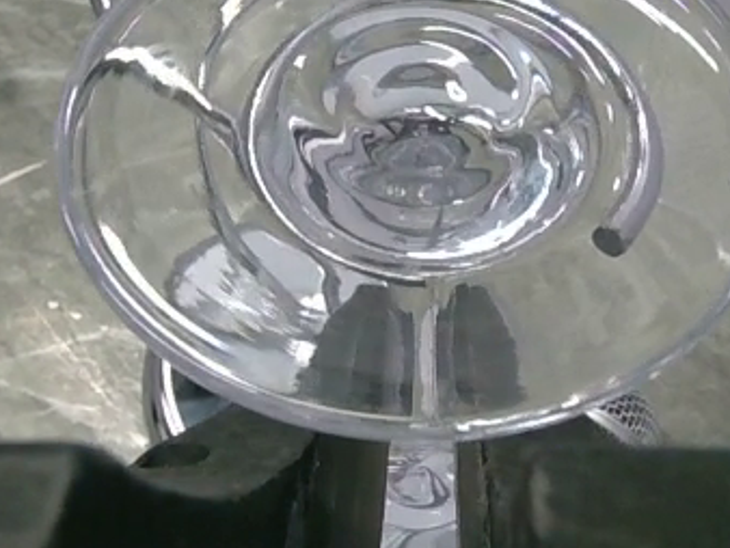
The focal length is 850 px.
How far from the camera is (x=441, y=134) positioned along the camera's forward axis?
0.10 metres

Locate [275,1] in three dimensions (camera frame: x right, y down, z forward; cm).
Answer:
(-1.1, -3.5, 10.8)

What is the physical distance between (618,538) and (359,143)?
78mm

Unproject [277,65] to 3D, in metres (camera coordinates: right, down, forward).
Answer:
(-0.011, -0.026, 0.106)

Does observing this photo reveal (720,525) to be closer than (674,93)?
Yes

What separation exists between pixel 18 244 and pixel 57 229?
1.6 centimetres

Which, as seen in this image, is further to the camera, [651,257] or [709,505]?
[651,257]

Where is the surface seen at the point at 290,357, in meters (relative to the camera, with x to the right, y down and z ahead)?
(-0.007, 0.008, 0.090)

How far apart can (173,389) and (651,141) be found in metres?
0.25

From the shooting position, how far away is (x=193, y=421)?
0.31m

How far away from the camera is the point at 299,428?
3.41 inches

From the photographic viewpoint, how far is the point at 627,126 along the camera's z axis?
10.0 centimetres

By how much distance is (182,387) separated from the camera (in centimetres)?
32.2

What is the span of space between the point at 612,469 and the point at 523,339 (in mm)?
57

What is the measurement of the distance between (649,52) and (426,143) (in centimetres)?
3.1

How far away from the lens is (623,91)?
102 mm

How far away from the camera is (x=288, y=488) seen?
2.56 inches

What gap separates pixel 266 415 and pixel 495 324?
0.084 ft

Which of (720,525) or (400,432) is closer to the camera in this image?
(720,525)

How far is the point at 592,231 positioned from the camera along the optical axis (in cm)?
9.6

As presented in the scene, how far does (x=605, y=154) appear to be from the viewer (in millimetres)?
100
